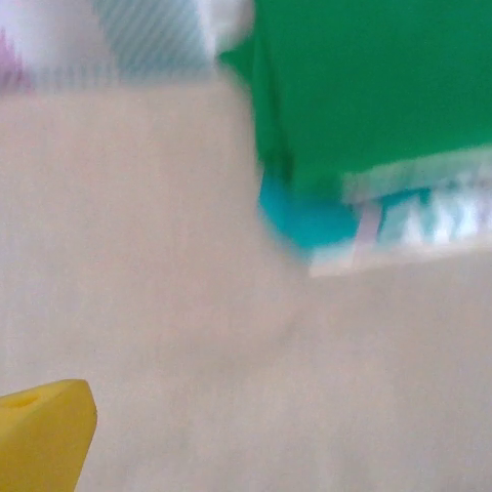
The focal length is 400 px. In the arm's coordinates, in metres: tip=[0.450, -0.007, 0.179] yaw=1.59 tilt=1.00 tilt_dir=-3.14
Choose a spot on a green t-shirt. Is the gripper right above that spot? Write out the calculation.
Green t-shirt: pixel (426, 83)
Going straight down, the gripper lands at: (289, 452)
Offset right in the image ≈ 0.091 m
Offset up in the image ≈ 0.211 m
Image right, in the arm's axes = (cos(yaw), sin(yaw)) = (cos(1.59), sin(1.59)) = (-0.019, 1.000)
Image up, in the arm's axes = (-sin(yaw), cos(yaw)) = (-1.000, -0.019)
Move = offset right · image right + offset up · image up = 0.091 · (-0.019, 1.000) + 0.211 · (-1.000, -0.019) = (-0.213, 0.087) m
Goal = tip + move = (0.450, -0.007) + (-0.213, 0.087) = (0.237, 0.080) m
Distance to move = √((-0.213)² + 0.087²) = 0.230 m
Lined up (within 0.02 m)? 0.230 ≥ 0.02, so no
